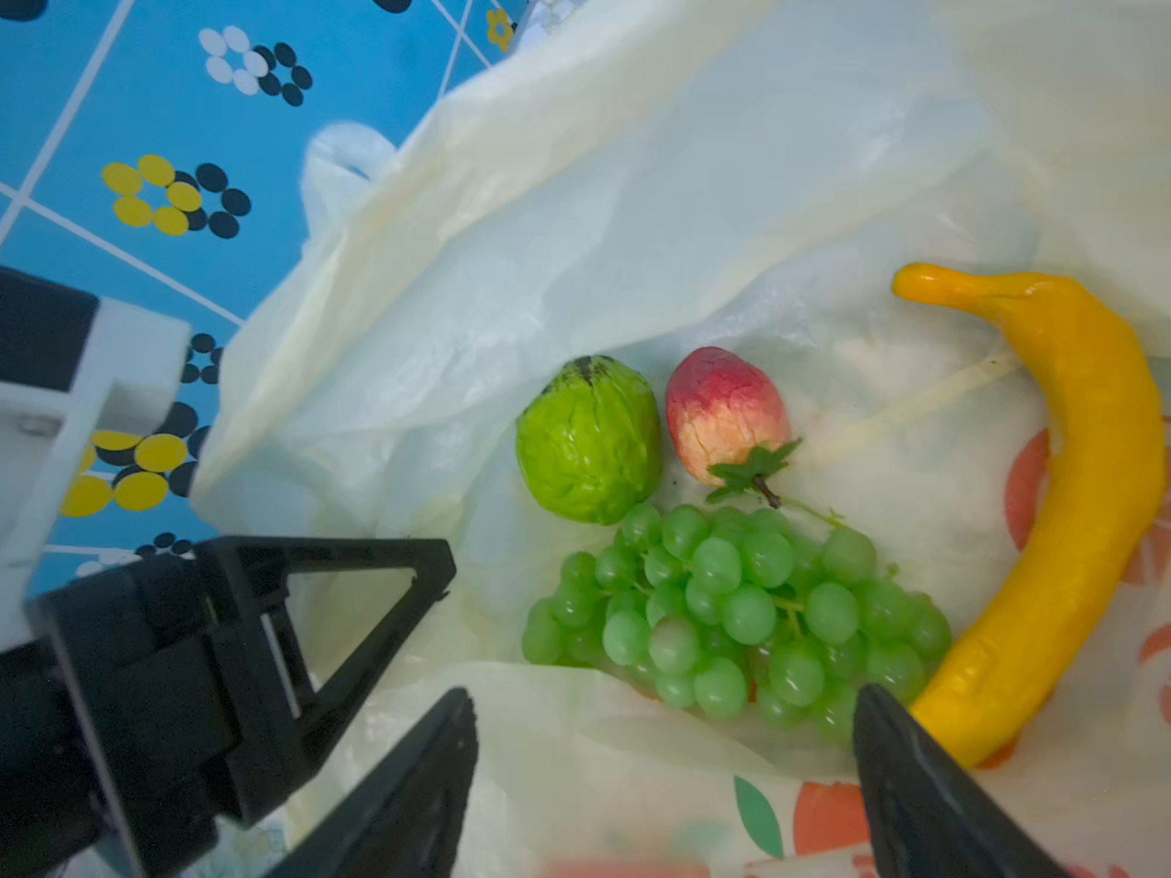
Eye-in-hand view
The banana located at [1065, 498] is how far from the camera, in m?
0.163
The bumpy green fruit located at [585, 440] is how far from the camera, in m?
0.210
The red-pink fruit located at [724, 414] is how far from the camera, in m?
0.200
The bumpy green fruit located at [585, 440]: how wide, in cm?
6.5
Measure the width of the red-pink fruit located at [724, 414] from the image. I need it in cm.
4.6
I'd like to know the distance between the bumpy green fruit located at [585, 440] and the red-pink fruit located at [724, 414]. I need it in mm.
59
